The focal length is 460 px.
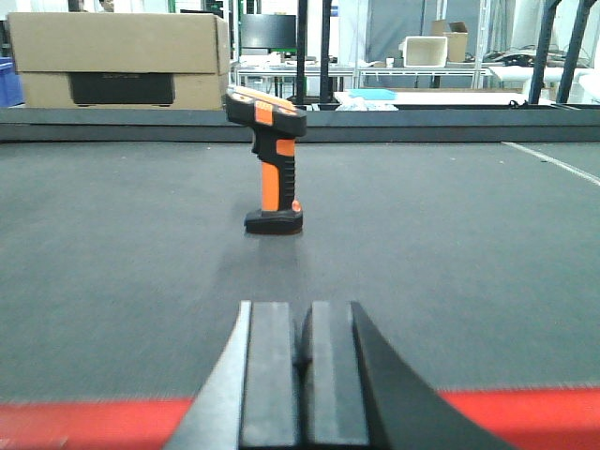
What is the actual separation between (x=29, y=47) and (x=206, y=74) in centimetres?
38.7

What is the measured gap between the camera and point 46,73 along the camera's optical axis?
106.4 centimetres

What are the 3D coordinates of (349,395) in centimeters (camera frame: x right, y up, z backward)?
(0.9, -3.4, -8.6)

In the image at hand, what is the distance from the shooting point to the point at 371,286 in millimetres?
457

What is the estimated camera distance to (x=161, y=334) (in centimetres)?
37.9

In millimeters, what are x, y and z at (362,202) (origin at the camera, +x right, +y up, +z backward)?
(95, 11, -710)

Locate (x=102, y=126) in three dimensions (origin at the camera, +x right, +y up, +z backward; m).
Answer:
(-0.465, 0.199, -1.097)

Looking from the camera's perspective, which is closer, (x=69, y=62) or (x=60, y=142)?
(x=69, y=62)

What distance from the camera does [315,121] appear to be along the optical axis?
110.9 centimetres

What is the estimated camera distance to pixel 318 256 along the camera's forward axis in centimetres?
52.6

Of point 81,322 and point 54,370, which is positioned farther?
point 81,322

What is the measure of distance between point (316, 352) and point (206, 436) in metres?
0.029

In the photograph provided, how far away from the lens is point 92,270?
1.611 ft

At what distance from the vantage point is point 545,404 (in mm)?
294

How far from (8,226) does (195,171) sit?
334 mm

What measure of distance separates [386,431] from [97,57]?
1157mm

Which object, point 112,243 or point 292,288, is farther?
point 112,243

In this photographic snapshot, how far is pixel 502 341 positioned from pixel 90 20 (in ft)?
3.422

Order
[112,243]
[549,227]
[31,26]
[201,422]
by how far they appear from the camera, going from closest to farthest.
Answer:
[201,422] → [112,243] → [549,227] → [31,26]

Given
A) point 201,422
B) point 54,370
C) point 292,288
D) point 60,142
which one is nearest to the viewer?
point 201,422

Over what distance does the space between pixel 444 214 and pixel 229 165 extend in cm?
44.2

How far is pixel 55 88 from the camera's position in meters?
1.078

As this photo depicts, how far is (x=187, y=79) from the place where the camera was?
1.098 m
